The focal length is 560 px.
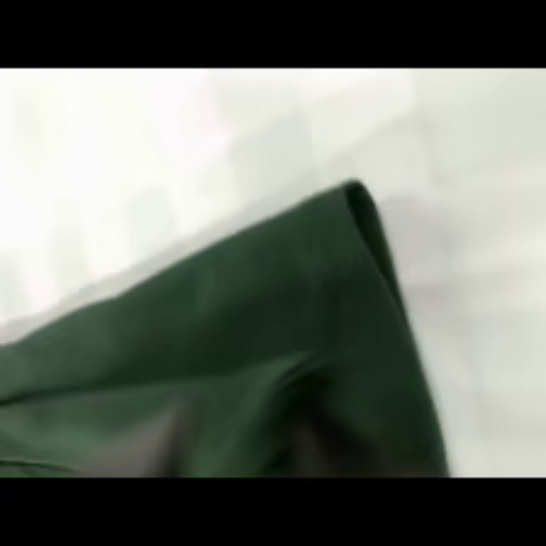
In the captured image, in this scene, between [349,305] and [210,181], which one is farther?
[210,181]

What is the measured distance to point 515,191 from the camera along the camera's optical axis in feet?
0.513

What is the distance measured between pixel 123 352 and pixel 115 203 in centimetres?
7.4

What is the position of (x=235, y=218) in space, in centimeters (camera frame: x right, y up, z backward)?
(-0.1, 3.5, -22.8)

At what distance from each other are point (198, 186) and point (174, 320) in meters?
0.059

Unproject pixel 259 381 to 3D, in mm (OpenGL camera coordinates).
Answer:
(9, -30, -219)

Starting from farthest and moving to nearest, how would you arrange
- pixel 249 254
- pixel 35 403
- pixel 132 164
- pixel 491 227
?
pixel 35 403, pixel 132 164, pixel 249 254, pixel 491 227

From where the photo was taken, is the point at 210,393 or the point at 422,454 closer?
the point at 422,454

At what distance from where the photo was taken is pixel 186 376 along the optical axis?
24.9 cm

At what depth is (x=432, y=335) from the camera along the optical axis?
0.592 ft

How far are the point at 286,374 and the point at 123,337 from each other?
9.5 cm

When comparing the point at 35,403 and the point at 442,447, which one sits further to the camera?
the point at 35,403

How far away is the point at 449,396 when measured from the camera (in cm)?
18.0

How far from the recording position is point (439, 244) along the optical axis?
0.174 metres

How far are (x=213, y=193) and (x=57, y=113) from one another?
0.392 feet

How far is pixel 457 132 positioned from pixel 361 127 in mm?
31

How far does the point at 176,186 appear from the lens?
24.7 cm

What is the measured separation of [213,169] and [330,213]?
63mm

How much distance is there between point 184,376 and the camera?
9.83 inches

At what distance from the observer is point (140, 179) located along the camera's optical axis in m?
0.263

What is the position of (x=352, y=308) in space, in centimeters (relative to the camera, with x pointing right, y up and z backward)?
(3.9, -0.1, -19.0)

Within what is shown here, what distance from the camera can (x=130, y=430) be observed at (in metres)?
0.285

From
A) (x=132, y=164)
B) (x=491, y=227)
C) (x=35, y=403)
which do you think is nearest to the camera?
(x=491, y=227)
